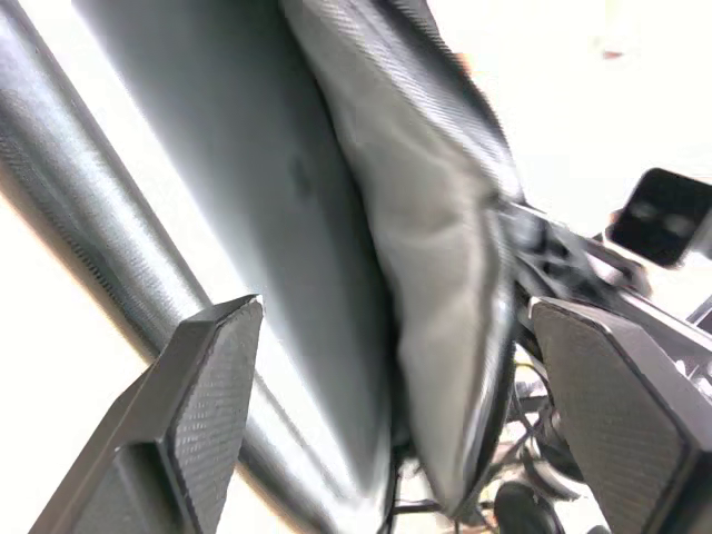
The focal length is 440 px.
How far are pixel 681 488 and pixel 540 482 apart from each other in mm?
358

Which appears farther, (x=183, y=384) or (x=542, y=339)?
(x=542, y=339)

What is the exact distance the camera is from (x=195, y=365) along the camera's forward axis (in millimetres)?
72

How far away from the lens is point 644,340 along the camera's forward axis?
0.240 feet

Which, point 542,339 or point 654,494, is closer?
point 654,494

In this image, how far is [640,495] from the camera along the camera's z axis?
0.220ft

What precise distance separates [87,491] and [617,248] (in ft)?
0.756

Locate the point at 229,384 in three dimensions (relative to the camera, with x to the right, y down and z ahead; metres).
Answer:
(-0.024, 0.022, 0.082)

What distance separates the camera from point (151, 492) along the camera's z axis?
62 millimetres

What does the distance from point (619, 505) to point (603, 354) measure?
0.082 feet

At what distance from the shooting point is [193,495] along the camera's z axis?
0.066 metres

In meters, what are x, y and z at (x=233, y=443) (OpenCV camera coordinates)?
(-0.023, 0.033, 0.083)

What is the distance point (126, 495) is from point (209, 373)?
0.069 feet

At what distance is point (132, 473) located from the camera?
0.060m

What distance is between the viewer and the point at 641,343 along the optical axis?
7.3 cm

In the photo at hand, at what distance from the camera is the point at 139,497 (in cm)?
6.0

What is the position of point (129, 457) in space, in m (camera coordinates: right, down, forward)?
(-0.031, 0.026, 0.059)

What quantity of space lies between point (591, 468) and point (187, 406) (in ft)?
0.243

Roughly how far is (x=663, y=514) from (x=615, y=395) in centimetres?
1.7

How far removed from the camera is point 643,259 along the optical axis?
0.677 feet
